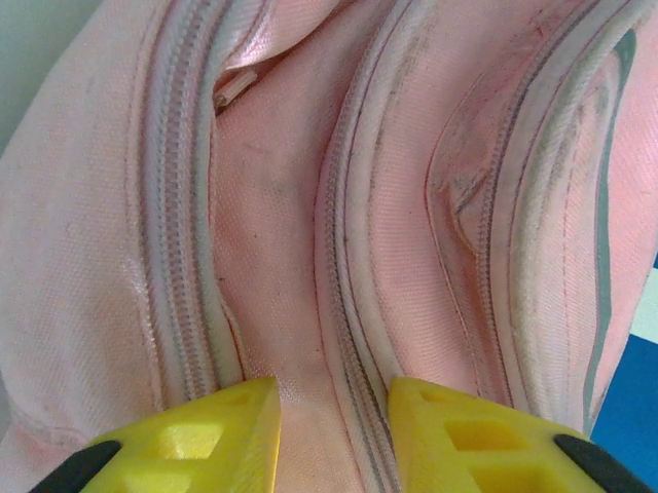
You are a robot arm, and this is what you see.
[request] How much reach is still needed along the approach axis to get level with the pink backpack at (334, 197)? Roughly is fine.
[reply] Around 0.02 meters forward.
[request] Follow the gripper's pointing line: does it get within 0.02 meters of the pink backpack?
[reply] nope
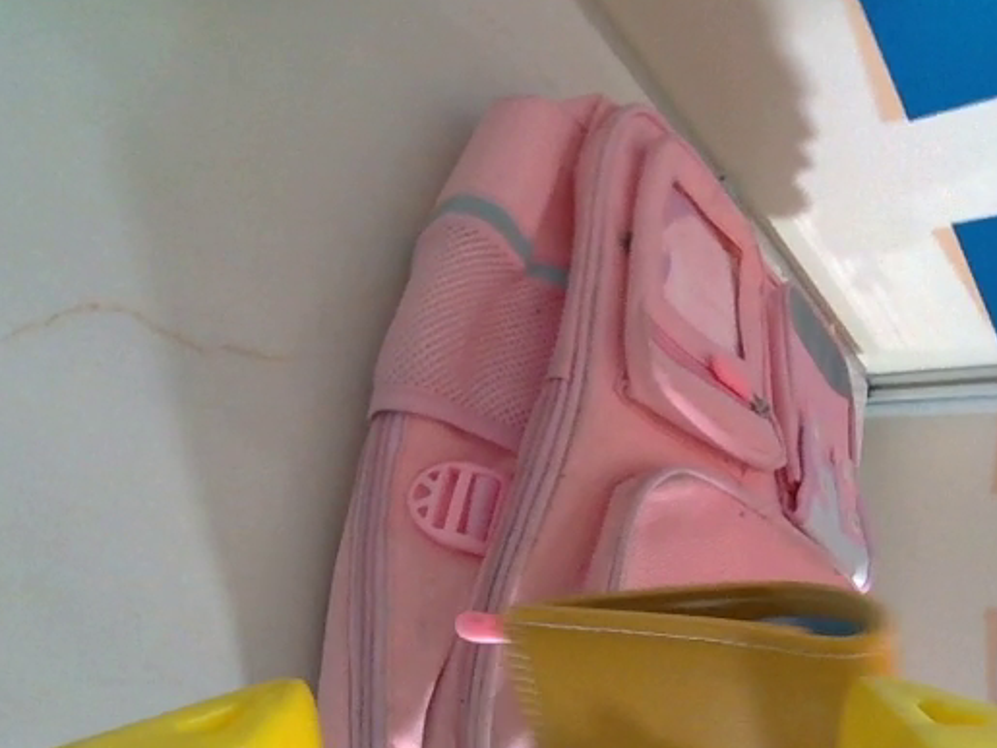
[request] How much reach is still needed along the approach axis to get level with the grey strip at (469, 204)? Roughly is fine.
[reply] Around 0.25 meters forward.
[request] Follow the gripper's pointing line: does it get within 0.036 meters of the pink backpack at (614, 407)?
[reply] nope
